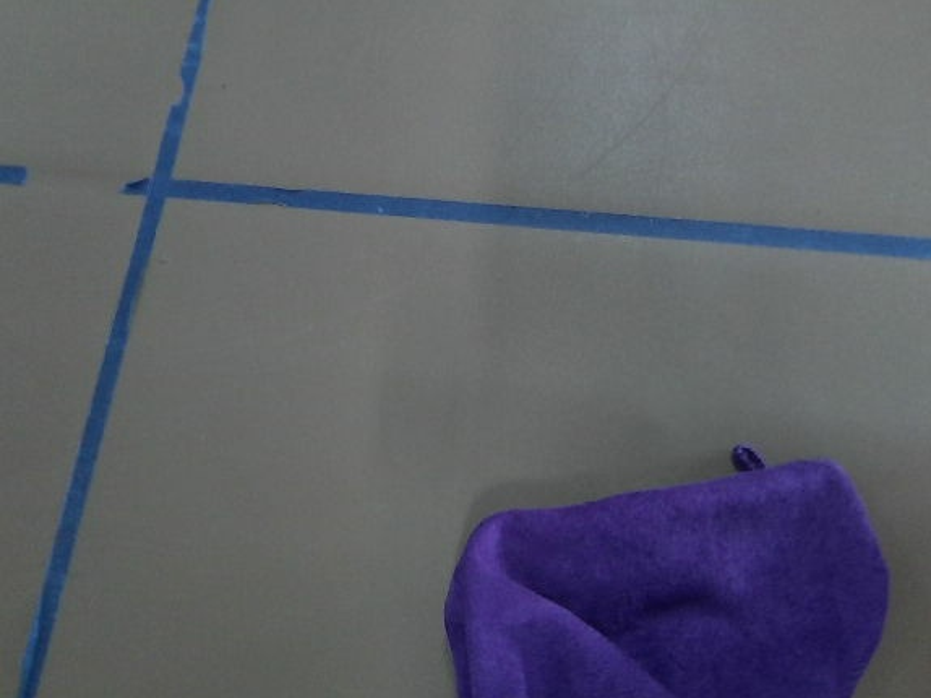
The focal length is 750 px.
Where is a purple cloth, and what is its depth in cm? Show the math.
Position in the image: (722, 603)
Opposite edges: (451, 586), (886, 586)
Apparent size = 886 - 451 = 435 px
True size ≈ 16.6 cm
Distance = focal length * true size / apparent size = 750 * 16.6 / 435 = 28.6 cm
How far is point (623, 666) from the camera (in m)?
0.262
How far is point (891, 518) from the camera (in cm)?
30.4
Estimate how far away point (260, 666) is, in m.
0.309
